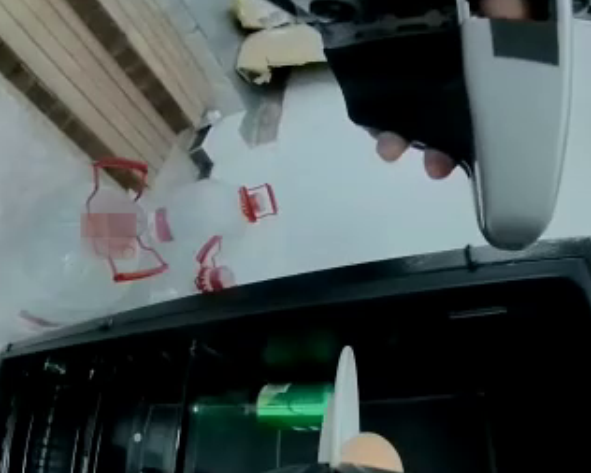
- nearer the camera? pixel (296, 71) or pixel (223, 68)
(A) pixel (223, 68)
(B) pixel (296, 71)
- A
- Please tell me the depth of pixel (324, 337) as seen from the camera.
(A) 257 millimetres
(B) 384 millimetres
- A
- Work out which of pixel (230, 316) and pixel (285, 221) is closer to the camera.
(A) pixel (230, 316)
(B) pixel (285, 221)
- A
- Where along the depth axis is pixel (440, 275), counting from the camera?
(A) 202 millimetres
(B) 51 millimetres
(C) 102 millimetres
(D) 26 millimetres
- A
